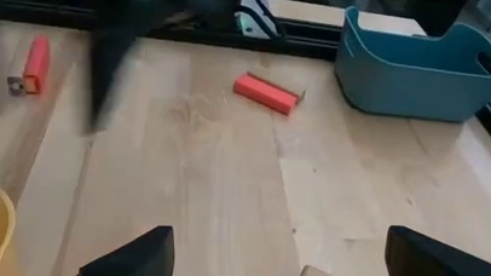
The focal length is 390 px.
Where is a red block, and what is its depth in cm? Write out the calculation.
Location: (252, 87)
Endpoints: (236, 81), (294, 106)
Span in the image = √((294 − 236)² + (106 − 81)²) = 63 px
True span ≈ 7.6 cm
Depth = focal length × true span / span in the image = 390 × 7.6 / 63 = 47.0 cm
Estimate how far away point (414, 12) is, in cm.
226.3
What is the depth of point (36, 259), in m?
0.29
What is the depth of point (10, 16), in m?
0.50
